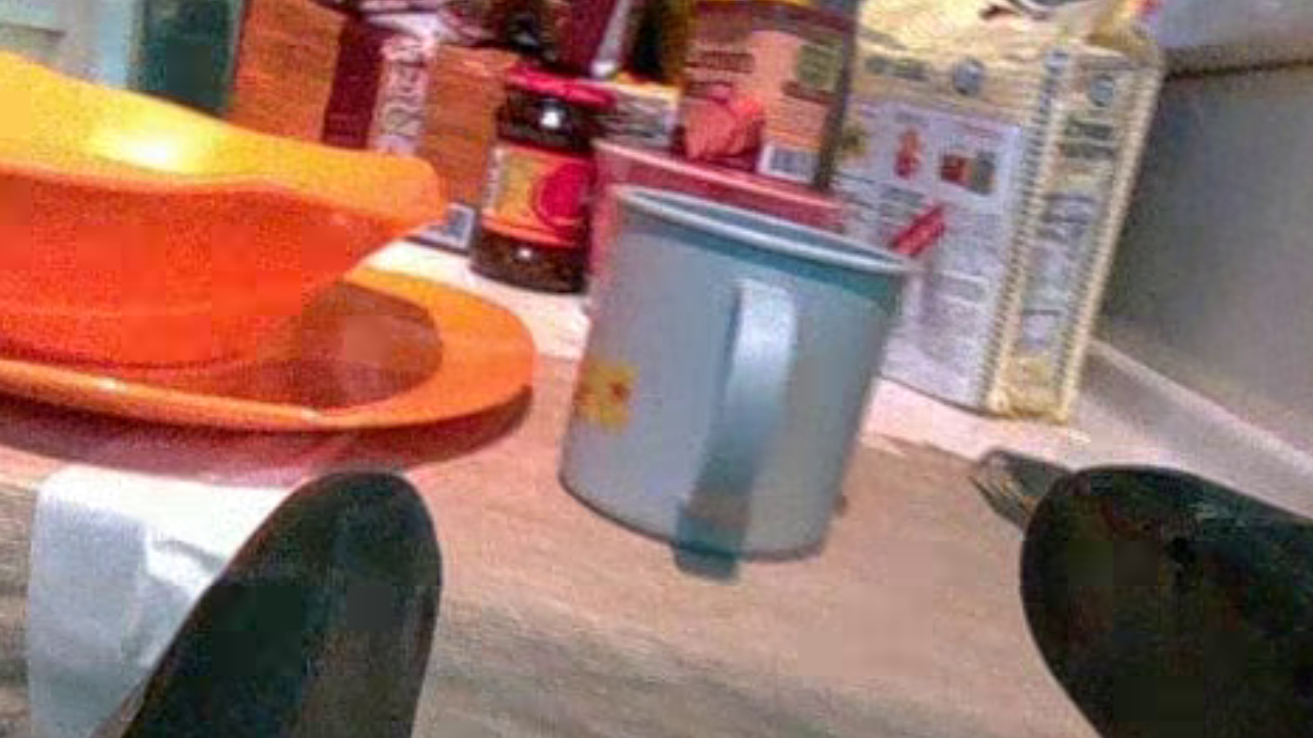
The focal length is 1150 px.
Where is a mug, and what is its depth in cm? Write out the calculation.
Location: (719, 367)
Opposite edges: (586, 345), (864, 420)
Apparent size = sqrt((864 - 586)^2 + (420 - 345)^2) = 288 px
Real size: about 7.3 cm
Depth = focal length * real size / apparent size = 1150 * 7.3 / 288 = 29.1 cm
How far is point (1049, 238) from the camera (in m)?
0.535
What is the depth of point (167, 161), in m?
0.360
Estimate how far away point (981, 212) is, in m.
0.528
